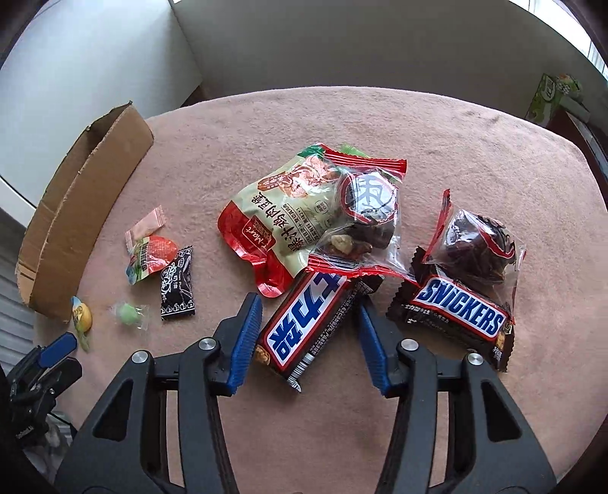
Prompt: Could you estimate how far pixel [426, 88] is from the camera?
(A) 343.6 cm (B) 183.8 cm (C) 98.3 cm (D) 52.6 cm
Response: D

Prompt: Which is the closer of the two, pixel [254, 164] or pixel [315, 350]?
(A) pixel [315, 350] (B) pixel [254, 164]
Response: A

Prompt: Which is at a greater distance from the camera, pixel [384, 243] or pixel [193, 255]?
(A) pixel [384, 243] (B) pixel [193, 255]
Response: B

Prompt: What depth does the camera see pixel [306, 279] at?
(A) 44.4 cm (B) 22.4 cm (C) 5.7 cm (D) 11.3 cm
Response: D

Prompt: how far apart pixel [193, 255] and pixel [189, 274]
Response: 1.5 cm

